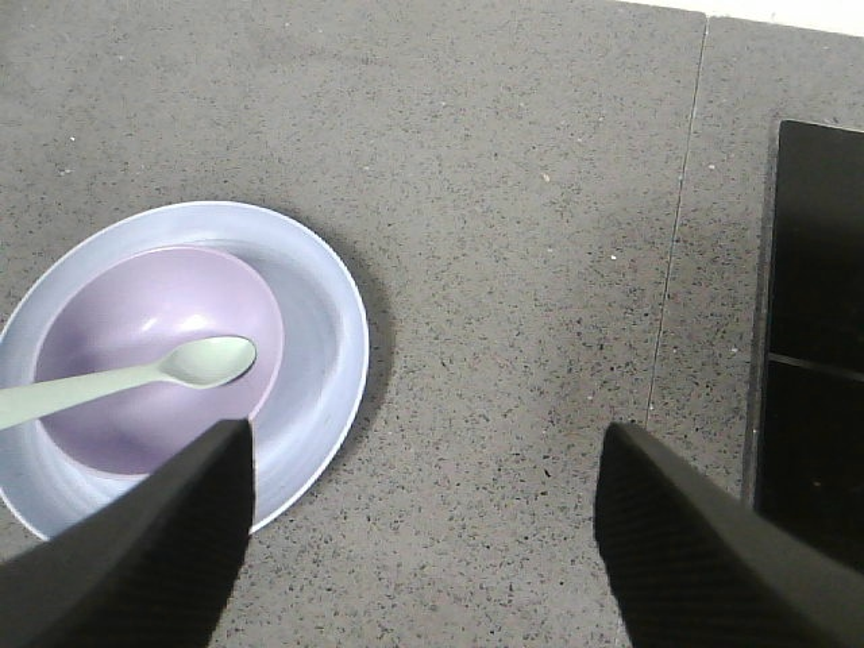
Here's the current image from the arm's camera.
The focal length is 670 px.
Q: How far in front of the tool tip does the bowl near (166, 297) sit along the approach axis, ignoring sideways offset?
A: About 28.4 centimetres along the axis.
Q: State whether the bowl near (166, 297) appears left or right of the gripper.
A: For the bowl near (166, 297), it's left.
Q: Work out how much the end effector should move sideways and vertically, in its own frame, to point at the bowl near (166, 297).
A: It's 15.9 centimetres to the left and 7.5 centimetres down in the gripper's frame.
